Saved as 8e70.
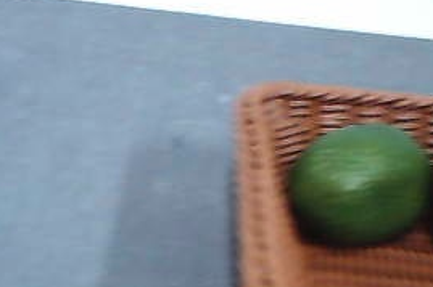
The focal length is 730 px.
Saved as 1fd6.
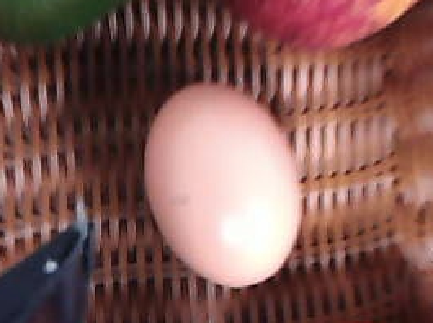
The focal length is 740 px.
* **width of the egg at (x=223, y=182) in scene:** 43 millimeters.
